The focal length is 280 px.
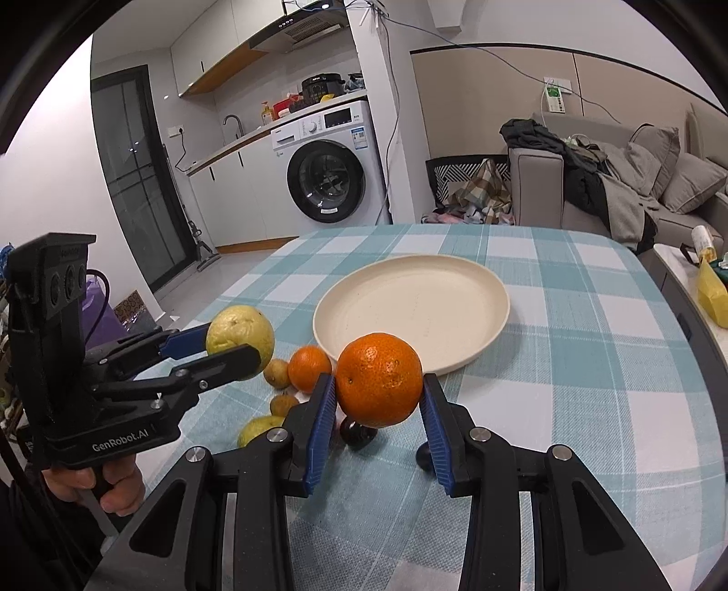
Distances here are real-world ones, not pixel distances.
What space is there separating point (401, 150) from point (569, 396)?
1315 millimetres

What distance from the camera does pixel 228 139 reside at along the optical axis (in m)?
1.931

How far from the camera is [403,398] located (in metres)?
0.104

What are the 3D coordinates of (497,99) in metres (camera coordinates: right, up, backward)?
(0.726, 1.283, -1.176)

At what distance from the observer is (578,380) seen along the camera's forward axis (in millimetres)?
180

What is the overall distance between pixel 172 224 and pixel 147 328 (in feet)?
3.768

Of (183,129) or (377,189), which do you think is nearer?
(377,189)

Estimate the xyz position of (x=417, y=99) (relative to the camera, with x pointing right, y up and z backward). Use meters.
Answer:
(0.245, 1.296, -1.302)

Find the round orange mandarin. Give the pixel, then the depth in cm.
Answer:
(379, 380), 10.4 cm

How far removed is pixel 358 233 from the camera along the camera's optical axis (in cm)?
53.8

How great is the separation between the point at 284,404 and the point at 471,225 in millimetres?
437

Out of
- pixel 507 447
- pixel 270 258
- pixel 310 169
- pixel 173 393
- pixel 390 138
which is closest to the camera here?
pixel 507 447

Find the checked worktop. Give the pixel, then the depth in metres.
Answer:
(592, 364), 0.187 metres

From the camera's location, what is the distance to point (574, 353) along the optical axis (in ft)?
0.662

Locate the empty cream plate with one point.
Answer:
[496, 318]

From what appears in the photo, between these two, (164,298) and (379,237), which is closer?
(379,237)

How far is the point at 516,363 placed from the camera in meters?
0.213

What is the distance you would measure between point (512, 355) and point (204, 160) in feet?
7.836

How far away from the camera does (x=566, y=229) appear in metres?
0.878

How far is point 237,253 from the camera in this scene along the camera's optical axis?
6.983 feet
